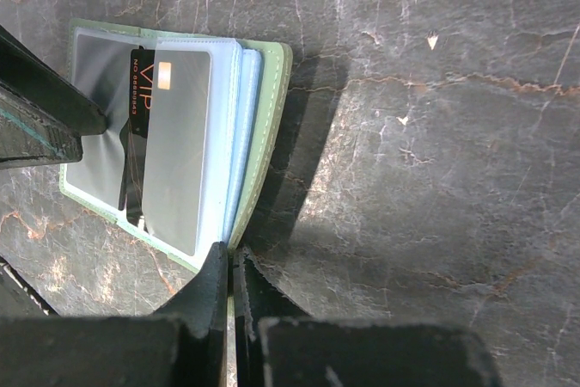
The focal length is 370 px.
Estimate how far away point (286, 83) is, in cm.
13.0
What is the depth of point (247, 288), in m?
0.10
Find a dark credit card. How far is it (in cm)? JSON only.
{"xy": [143, 56], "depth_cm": 16.6}
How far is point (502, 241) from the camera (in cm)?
10.8
